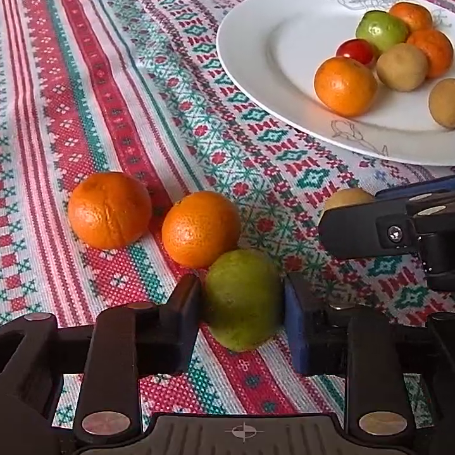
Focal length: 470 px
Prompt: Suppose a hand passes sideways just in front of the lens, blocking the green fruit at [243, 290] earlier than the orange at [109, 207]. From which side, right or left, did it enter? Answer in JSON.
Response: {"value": "right"}

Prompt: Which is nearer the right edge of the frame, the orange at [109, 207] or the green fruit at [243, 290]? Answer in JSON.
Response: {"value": "the green fruit"}

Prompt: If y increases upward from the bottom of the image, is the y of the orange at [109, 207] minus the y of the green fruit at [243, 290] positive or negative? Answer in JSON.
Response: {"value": "positive"}

